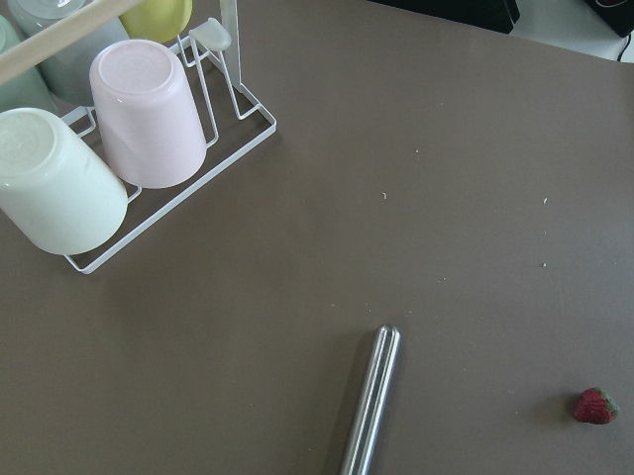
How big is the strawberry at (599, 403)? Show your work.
True size ≈ 3.1 cm
Endpoints: (590, 423), (605, 393)
Size in pixels = √((605 − 590)² + (423 − 393)²) = 34 px
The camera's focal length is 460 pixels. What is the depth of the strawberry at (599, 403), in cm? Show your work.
Depth = focal length × true size / size in pixels = 460 × 3.1 / 34 = 41.9 cm
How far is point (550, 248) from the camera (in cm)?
47.6
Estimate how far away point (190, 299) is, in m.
0.412
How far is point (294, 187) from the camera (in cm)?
45.5
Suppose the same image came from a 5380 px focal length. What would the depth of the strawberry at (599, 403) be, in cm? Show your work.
Depth = focal length × true size / size in pixels = 5380 × 3.1 / 34 = 490.5 cm
